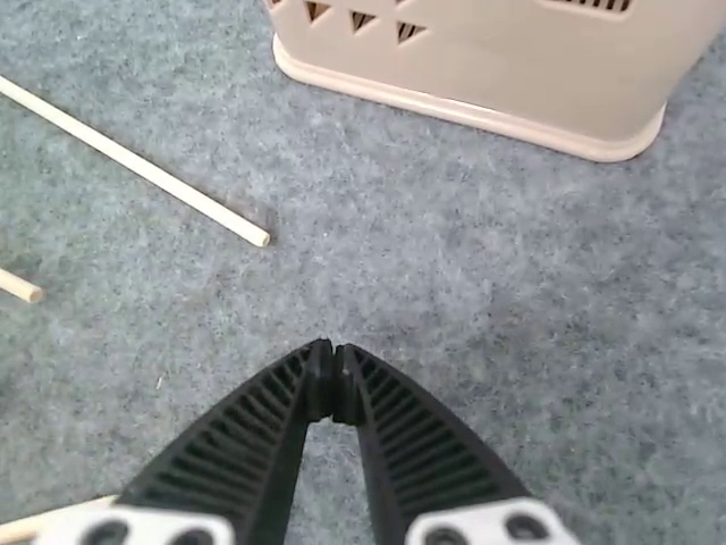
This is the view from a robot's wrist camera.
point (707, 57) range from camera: 19 centimeters
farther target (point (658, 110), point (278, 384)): point (658, 110)
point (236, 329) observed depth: 17 centimeters
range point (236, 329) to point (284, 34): 11 centimeters
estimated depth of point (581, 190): 17 centimeters
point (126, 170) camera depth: 19 centimeters
